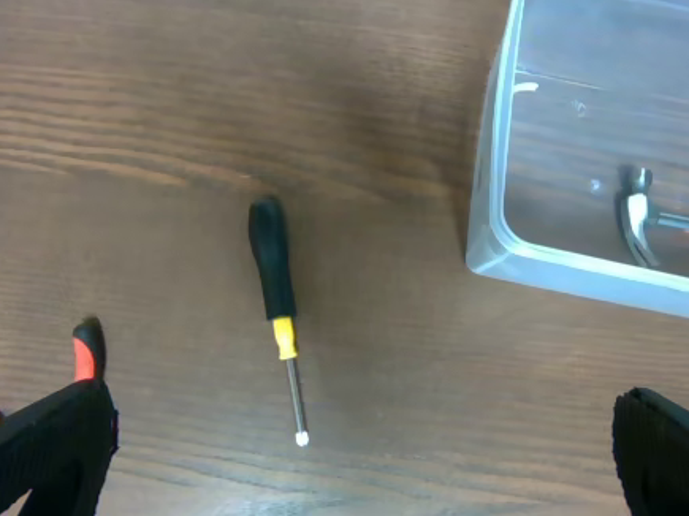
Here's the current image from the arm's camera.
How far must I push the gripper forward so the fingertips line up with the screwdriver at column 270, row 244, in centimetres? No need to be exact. That'd be 21 cm.
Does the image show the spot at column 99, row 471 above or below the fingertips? The spot at column 99, row 471 appears below the fingertips in the image.
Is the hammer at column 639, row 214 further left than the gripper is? no
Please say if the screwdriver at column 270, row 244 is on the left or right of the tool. Confirmed: left.
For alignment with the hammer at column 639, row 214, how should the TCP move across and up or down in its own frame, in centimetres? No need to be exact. Go 19 cm right and 7 cm down.
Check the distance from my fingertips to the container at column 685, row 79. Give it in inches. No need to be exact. Something like 16 in.
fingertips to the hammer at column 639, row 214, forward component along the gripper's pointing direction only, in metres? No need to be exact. 0.25 m or so.
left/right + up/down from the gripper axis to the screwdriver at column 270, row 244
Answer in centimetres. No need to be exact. You'd move 6 cm left and 8 cm down.
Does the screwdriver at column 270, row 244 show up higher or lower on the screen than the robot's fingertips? In the frame, the screwdriver at column 270, row 244 appears higher than the robot's fingertips.
